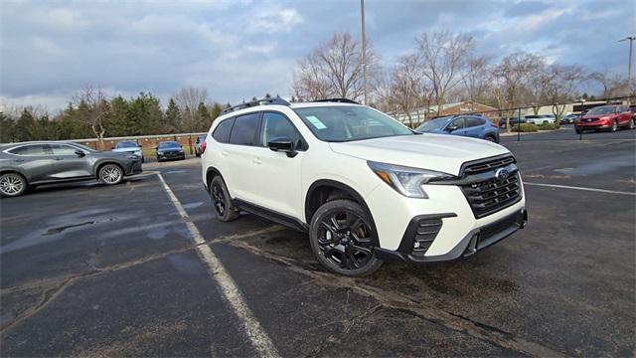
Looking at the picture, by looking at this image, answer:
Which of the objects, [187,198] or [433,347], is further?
[187,198]

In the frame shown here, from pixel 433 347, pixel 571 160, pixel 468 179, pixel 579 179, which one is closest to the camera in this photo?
pixel 433 347

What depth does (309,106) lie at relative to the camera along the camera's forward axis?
432 centimetres

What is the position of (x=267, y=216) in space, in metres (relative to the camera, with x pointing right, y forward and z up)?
(-0.63, 4.39, -0.47)

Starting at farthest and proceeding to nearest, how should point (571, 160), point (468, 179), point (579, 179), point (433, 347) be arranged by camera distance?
point (571, 160)
point (579, 179)
point (468, 179)
point (433, 347)

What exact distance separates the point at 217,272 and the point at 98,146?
4350 centimetres

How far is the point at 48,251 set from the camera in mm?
4723

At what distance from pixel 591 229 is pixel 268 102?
181 inches

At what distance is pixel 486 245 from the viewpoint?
2.94 m

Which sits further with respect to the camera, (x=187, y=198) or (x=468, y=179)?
(x=187, y=198)

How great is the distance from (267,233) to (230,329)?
2379 mm

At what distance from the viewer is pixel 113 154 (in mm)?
11617

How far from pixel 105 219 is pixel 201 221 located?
2028mm

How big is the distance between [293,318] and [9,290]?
9.98 ft

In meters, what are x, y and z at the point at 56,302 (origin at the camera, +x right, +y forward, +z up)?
(-2.43, 3.21, -1.15)

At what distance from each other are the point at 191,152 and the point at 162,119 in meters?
33.7

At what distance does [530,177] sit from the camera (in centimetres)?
838

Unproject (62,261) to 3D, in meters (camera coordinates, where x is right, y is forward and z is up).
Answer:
(-3.18, 4.30, -1.02)

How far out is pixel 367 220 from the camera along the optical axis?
3.06 meters

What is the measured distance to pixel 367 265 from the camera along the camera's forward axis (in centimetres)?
322

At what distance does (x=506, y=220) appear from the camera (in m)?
3.13

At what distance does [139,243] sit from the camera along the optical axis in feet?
15.9

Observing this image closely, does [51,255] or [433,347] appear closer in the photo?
[433,347]
